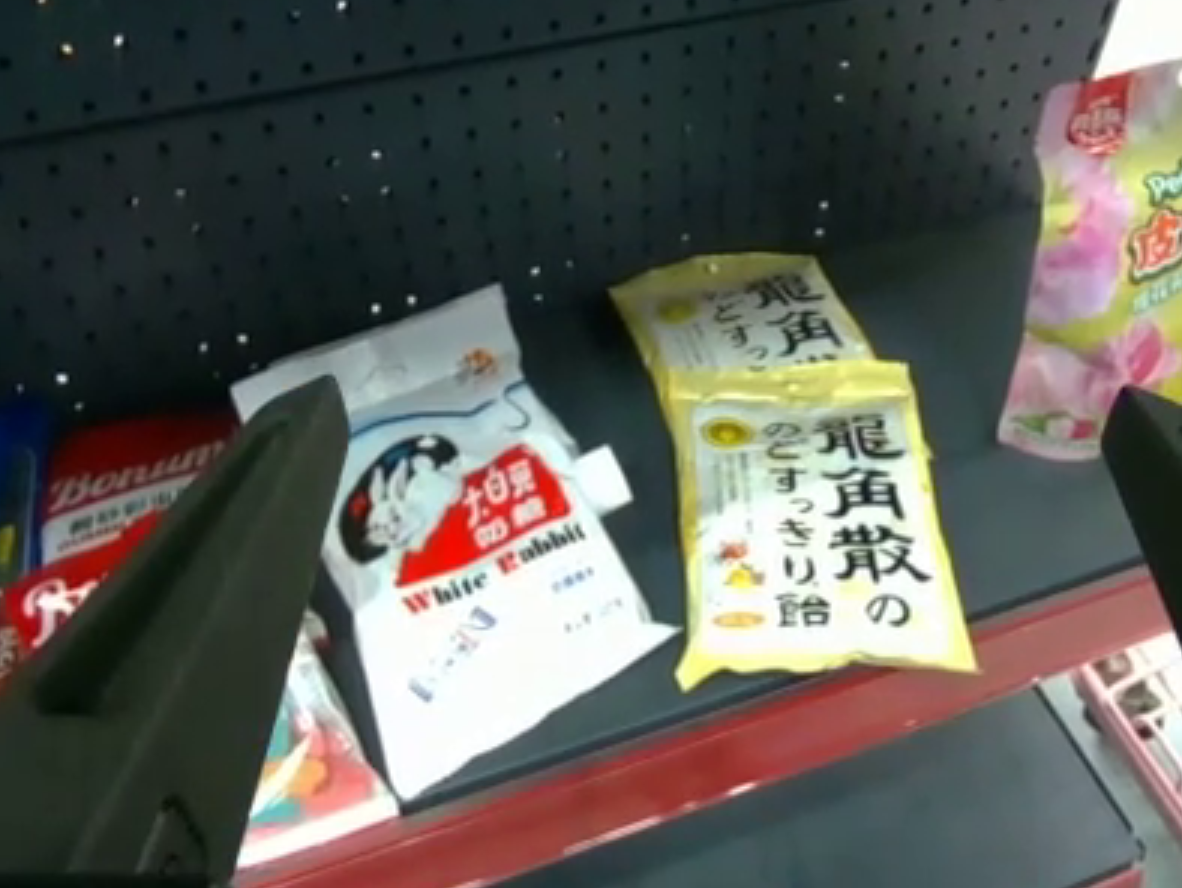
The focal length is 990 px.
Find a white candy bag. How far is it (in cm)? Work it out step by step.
Location: (490, 592)
Endpoints: (337, 583), (573, 465)
Size in the image = sqrt((573 - 337)**2 + (583 - 465)**2) = 264 px
True size ~ 11.9 cm
Depth = focal length * true size / size in the image = 990 * 11.9 / 264 = 44.6 cm
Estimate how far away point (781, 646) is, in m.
0.42
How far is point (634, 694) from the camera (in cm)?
42.7
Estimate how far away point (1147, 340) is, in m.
0.48
